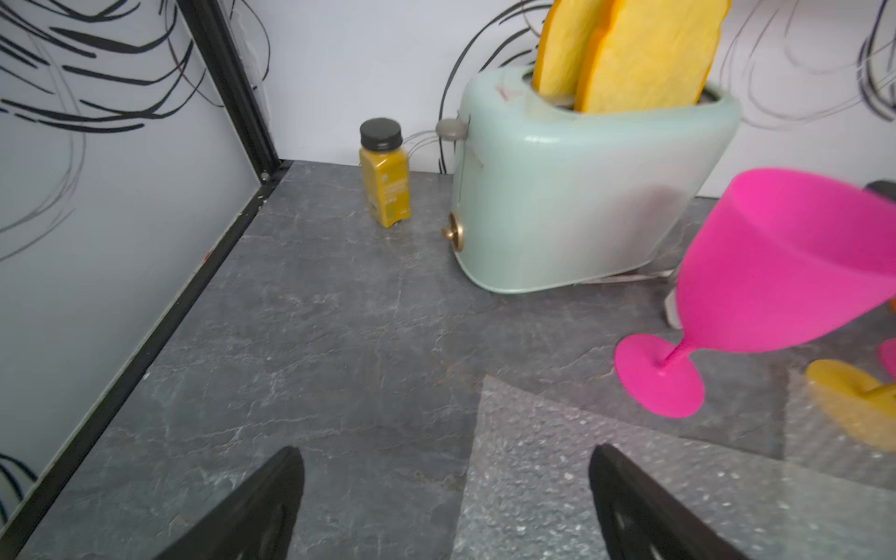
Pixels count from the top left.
Q1. how much further does the gripper need to advance to be level with the pink goblet at (788, 265)
Measure in meters. Tell me briefly.
A1. The axial distance from the jaws to the pink goblet at (788, 265) is 0.079 m.

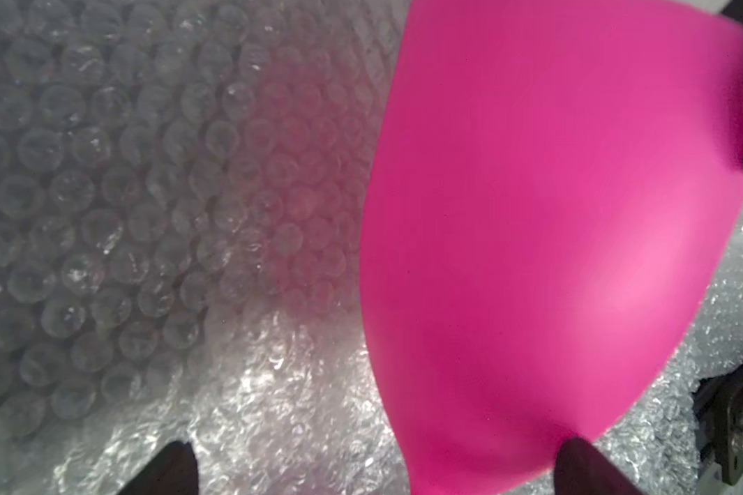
Q2. how much further does the gripper need to advance to be level with the bubble wrap tube at (58, 1)
Measure in meters. Tell me briefly.
A2. The axial distance from the jaws to the bubble wrap tube at (58, 1) is 0.053 m.

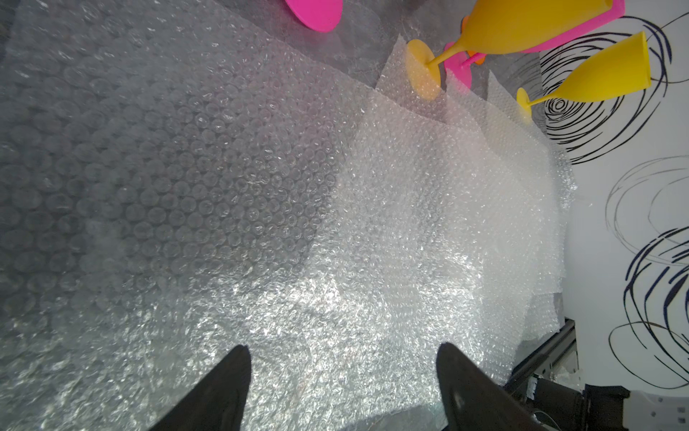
Q3. how much further does the gripper need to advance to be level with the bubble wrap tube at (197, 154)
Measure in meters. Tell me briefly.
A3. The axial distance from the jaws to the bubble wrap tube at (197, 154) is 0.100 m.

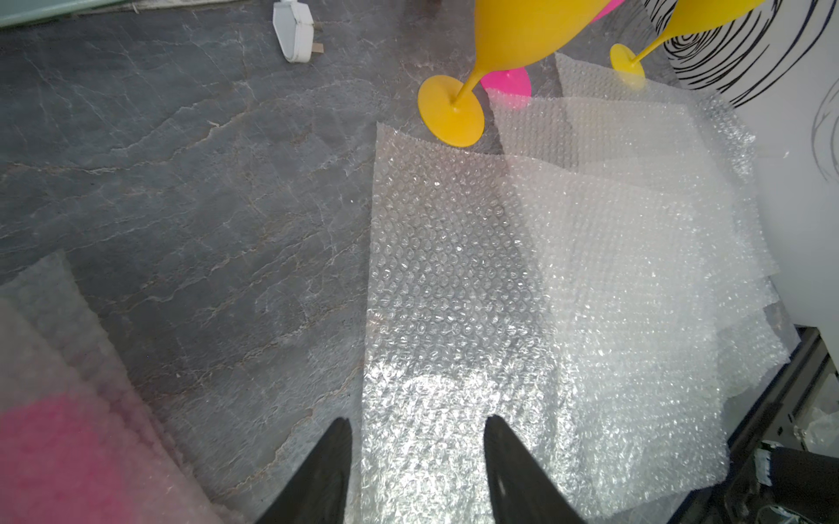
Q4. how much further does the gripper need to advance to be level with the bubble wrap tube at (470, 353)
Measure in meters. Tell me briefly.
A4. The axial distance from the jaws to the bubble wrap tube at (470, 353) is 0.118 m.

